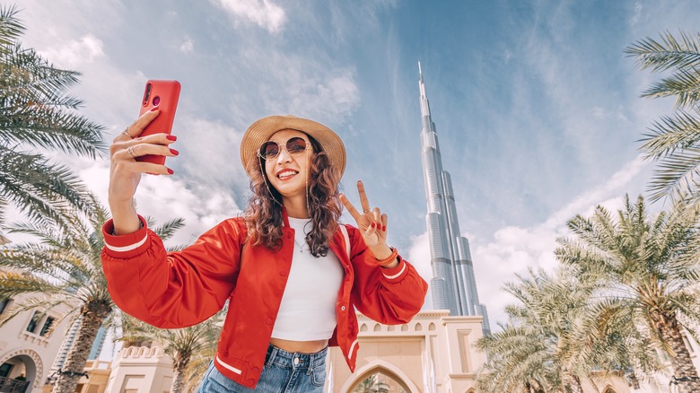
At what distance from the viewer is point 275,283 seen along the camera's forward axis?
4.83 feet

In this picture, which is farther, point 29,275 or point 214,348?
point 214,348

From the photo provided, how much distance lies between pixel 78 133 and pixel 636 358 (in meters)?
16.6

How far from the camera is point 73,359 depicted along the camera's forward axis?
9750 mm

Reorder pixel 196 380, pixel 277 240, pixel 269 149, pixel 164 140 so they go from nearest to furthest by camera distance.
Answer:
pixel 164 140, pixel 277 240, pixel 269 149, pixel 196 380

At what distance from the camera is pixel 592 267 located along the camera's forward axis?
1038cm

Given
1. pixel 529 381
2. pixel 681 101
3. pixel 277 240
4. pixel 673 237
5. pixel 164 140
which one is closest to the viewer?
pixel 164 140

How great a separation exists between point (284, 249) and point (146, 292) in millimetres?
563

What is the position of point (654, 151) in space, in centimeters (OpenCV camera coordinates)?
(536, -80, 654)

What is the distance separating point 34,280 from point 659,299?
16.5 m

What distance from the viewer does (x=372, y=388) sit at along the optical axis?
31922mm

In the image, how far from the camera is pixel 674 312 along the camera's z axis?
32.2 feet

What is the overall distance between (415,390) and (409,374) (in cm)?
99

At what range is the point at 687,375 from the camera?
9516mm

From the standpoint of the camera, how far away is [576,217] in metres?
10.7

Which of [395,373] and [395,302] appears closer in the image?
[395,302]

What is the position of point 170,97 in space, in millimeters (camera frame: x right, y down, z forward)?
(-589, -325, 1218)

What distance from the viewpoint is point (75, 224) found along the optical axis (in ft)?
29.1

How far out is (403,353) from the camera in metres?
25.0

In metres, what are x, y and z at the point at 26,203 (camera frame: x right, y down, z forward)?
(-5.97, 0.12, 6.86)

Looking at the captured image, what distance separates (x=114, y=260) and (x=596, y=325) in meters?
12.0

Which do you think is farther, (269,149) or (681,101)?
(681,101)

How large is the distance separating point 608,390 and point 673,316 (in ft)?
67.3
